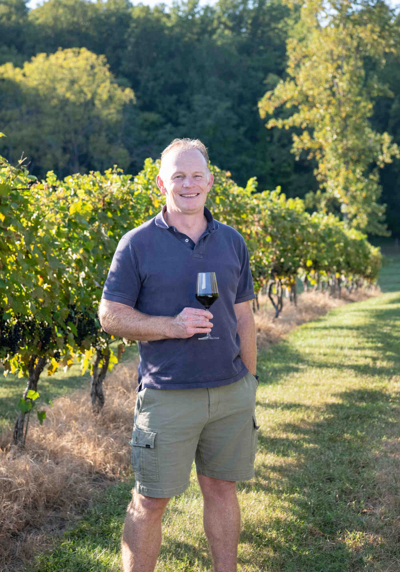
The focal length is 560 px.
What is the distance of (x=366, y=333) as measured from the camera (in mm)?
9578

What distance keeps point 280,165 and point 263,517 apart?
46.5 m

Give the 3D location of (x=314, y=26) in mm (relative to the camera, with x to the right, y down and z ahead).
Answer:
(4424, -10038, 21797)

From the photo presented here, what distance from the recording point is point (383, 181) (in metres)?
49.6

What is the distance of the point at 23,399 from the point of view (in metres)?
3.66

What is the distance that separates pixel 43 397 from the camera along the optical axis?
20.8 ft

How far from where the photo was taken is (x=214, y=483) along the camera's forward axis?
8.09ft

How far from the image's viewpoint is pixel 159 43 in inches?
1938

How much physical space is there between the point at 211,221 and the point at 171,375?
69 centimetres

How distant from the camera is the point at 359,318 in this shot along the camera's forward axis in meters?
11.7

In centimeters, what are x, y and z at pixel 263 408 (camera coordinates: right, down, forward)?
(60, 117, 539)

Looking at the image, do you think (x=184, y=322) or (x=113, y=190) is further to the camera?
(x=113, y=190)

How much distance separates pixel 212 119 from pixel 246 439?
1742 inches

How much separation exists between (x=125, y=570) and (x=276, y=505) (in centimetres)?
141

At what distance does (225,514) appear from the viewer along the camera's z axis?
245 centimetres

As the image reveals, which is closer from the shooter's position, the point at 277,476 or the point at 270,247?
the point at 277,476

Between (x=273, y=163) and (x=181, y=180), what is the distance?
47084 millimetres

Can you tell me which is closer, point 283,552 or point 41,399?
point 283,552

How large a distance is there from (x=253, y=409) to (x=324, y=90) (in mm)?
21051

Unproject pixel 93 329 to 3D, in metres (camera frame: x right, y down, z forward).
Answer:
(-0.83, 0.34, 4.39)

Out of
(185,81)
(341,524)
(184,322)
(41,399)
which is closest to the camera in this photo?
(184,322)

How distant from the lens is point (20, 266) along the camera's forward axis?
3.59 m

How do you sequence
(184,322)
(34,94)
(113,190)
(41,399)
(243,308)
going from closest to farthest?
(184,322), (243,308), (113,190), (41,399), (34,94)
